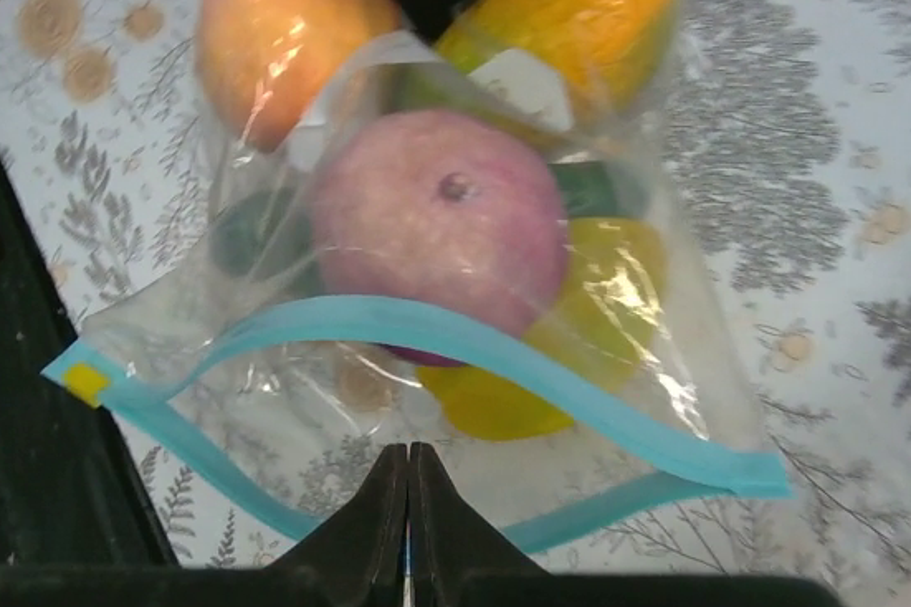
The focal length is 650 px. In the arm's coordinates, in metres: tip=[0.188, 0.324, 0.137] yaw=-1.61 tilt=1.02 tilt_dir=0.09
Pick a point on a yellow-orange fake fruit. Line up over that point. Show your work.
Yellow-orange fake fruit: at (276, 28)
Spot straight below the gripper: (473, 460)
Error right in the picture ≈ -0.056 m
Error up in the picture ≈ 0.144 m
Picture right, in the arm's axes = (cos(yaw), sin(yaw)) = (cos(-1.61), sin(-1.61)) = (-0.039, -0.999)
Picture up, in the arm's axes = (-sin(yaw), cos(yaw)) = (0.999, -0.039)
Move = error right · picture right + error up · picture up = -0.056 · (-0.039, -0.999) + 0.144 · (0.999, -0.039) = (0.146, 0.050) m
Goal = tip + move = (0.188, 0.324) + (0.146, 0.050) = (0.334, 0.374) m
Distance to move = √(0.146² + 0.050²) = 0.154 m
Lined up before moving (within 0.02 m)? 0.154 ≥ 0.02, so no
